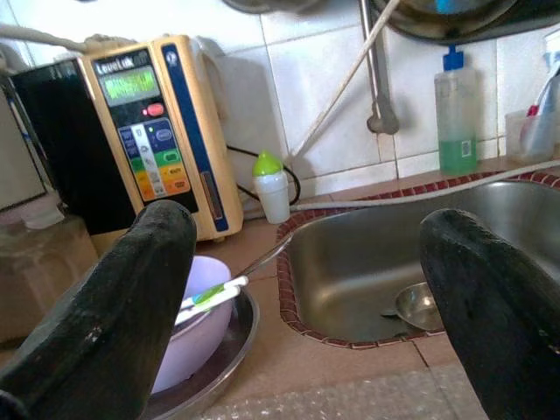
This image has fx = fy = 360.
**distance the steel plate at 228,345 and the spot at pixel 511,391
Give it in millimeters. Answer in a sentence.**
A straight line from the steel plate at 228,345 to the spot at pixel 511,391 would be 251 mm long.

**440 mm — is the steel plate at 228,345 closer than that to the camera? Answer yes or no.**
yes

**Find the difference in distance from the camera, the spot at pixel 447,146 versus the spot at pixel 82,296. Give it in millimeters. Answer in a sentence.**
How much farther the spot at pixel 447,146 is than the spot at pixel 82,296 from the camera: 550 mm.

